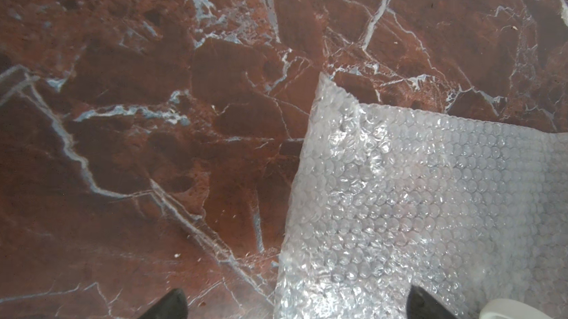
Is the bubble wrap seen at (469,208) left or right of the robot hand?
Right, judging by the image.
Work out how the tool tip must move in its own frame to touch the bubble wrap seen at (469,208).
You'd move 6.0 inches right, 1.2 inches down and 4.0 inches forward.
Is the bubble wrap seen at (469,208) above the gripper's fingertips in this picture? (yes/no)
Yes.
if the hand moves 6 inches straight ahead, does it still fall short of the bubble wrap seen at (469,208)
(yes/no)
No
